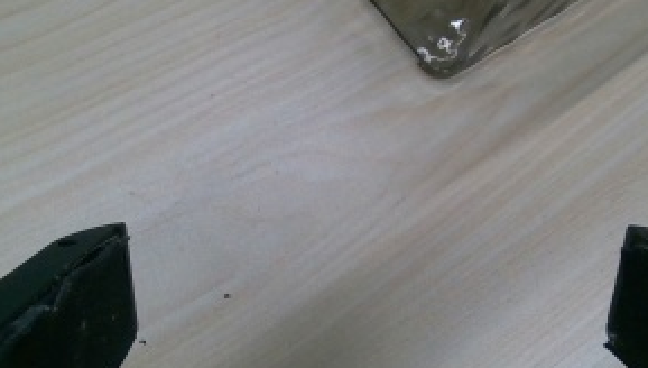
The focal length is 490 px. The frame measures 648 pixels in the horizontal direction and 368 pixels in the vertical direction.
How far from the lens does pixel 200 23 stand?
0.657ft

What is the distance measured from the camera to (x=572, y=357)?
16.0 cm

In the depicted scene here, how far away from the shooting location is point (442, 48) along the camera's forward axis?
7.13 inches

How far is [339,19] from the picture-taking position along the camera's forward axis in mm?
204

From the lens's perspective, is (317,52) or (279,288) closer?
(279,288)

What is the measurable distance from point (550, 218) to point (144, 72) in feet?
0.533

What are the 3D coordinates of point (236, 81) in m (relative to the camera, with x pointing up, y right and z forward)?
(0.039, -0.034, 0.191)

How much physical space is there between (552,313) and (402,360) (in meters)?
0.056

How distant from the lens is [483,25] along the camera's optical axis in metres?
0.168

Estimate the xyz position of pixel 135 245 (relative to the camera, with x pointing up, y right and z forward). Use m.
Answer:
(-0.021, -0.065, 0.166)

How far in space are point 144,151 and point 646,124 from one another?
0.640 feet

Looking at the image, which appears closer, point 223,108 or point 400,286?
point 400,286

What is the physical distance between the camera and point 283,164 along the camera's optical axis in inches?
7.08

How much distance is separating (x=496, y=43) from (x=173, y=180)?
0.437 feet

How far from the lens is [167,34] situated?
0.197 metres

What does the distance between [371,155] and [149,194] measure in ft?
0.267

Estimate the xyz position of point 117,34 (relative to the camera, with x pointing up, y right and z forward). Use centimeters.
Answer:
(5.9, -8.1, 19.6)

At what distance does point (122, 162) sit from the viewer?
0.177 m

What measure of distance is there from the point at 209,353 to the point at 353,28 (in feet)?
0.449

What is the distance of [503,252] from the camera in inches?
6.77

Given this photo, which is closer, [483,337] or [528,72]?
[483,337]
